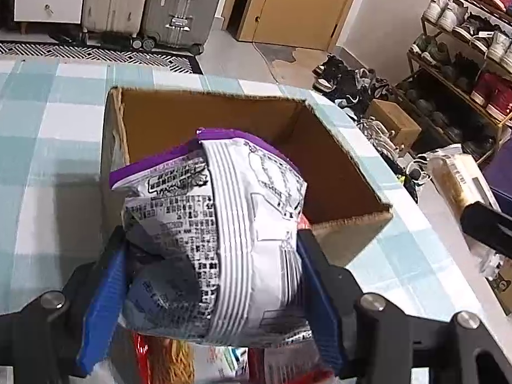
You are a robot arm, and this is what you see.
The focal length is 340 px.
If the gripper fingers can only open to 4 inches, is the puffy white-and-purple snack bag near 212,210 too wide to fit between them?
no
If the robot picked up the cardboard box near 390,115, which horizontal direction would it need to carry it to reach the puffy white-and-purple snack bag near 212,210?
left
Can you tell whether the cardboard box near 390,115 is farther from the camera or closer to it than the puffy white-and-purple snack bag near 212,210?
farther
